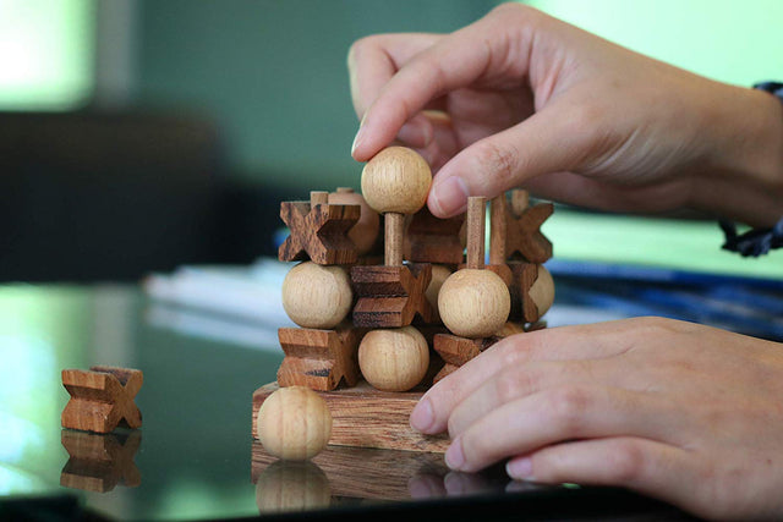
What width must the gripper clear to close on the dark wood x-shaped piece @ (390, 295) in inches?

Roughly 1.0 in

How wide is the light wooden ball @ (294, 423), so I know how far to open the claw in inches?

Roughly 0.9 in

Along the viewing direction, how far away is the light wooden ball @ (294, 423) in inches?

Roughly 15.2 in

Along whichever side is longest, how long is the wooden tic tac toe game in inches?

Roughly 4.9 in

